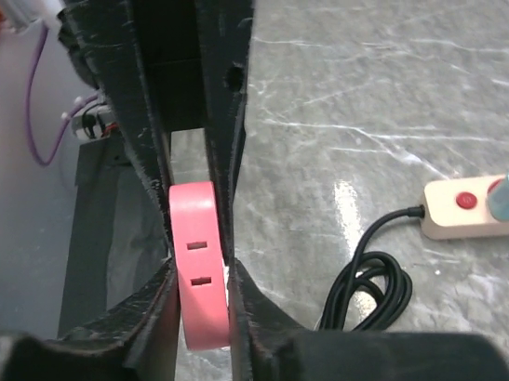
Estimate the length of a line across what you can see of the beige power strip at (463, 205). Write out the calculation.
Actual size ~ 5.3 cm
Opposite edges: (461, 178), (466, 237)
Size in pixels = sqrt((466 - 461)**2 + (237 - 178)**2) = 59 px
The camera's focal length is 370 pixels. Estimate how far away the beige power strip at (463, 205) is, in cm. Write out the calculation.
Depth = focal length * actual size / size in pixels = 370 * 5.3 / 59 = 33.2 cm
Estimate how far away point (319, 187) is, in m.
0.384
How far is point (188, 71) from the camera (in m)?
0.139
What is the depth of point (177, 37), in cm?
13.1
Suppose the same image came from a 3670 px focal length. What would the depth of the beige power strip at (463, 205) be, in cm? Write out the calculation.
Depth = focal length * actual size / size in pixels = 3670 * 5.3 / 59 = 329.7 cm
